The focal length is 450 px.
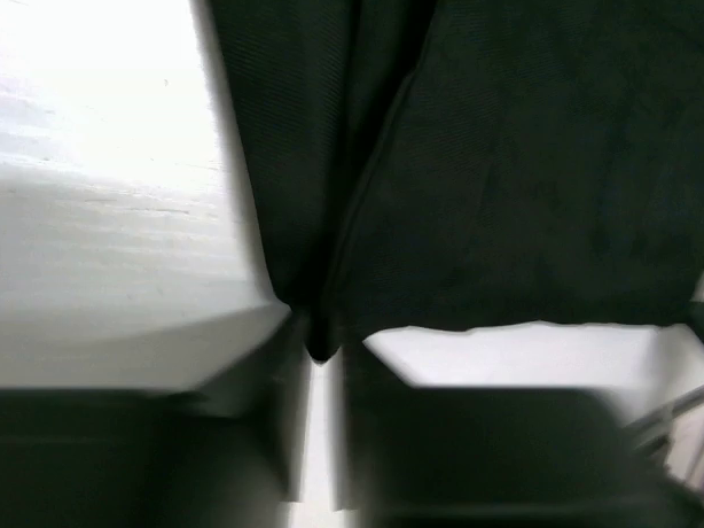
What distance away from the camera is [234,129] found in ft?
0.382

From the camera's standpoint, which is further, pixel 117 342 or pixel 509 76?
pixel 509 76

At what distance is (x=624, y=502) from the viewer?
2.9cm

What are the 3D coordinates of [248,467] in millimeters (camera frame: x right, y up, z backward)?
(-23, -45, -99)

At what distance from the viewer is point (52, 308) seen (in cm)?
10.5

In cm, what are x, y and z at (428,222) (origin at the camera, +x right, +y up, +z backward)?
(2.8, 1.5, -16.6)

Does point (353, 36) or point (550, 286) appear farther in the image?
point (550, 286)

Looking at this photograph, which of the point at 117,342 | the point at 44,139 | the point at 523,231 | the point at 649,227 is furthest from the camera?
the point at 649,227

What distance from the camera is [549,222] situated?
22.1 centimetres

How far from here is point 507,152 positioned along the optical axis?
0.185 m

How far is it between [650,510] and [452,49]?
0.481 ft

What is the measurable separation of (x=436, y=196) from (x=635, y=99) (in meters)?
0.140

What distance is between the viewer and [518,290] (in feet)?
0.713

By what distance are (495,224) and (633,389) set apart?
1.013 ft

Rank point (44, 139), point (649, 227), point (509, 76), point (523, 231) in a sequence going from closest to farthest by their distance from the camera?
1. point (44, 139)
2. point (509, 76)
3. point (523, 231)
4. point (649, 227)

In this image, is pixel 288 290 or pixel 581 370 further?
pixel 581 370

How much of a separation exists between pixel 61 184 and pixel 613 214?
0.264 metres

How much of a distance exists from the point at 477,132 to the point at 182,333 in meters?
0.125

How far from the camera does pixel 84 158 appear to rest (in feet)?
0.326

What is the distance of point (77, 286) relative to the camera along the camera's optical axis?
0.352 feet

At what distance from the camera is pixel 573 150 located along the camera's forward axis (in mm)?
213

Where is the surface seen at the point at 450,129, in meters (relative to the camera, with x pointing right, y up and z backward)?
(0.034, 0.047, -0.159)

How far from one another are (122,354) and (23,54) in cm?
7.4
